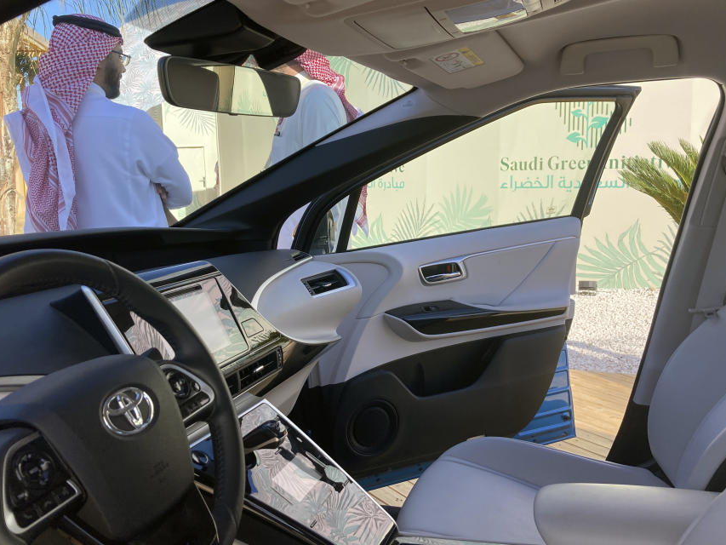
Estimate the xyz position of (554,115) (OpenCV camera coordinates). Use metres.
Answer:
(0.97, -0.80, 3.37)

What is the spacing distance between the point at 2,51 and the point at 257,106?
2116mm

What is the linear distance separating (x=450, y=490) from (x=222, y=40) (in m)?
1.14

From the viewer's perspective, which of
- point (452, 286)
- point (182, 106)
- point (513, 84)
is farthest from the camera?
point (452, 286)

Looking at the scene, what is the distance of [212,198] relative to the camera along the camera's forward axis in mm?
2045

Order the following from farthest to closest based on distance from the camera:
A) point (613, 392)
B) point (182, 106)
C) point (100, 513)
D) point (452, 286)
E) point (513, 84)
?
1. point (613, 392)
2. point (452, 286)
3. point (513, 84)
4. point (182, 106)
5. point (100, 513)

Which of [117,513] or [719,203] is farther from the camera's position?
[719,203]

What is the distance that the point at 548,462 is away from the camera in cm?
162

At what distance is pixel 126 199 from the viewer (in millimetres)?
2341

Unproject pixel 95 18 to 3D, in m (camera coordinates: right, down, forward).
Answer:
(-0.80, -0.76, 1.98)

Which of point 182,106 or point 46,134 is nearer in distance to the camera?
point 182,106

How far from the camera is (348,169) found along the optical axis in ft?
6.42

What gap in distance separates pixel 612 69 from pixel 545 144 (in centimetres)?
266

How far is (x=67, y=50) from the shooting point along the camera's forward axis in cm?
218

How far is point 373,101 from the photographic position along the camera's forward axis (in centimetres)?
233

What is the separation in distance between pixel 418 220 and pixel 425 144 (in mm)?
1502

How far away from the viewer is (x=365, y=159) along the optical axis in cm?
194

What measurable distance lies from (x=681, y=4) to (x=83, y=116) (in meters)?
1.91

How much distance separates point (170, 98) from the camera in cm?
143

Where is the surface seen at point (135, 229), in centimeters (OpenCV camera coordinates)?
(-58, -11, 169)

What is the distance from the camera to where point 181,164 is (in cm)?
239

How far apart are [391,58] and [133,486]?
119cm

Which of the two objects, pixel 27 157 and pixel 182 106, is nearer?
pixel 182 106
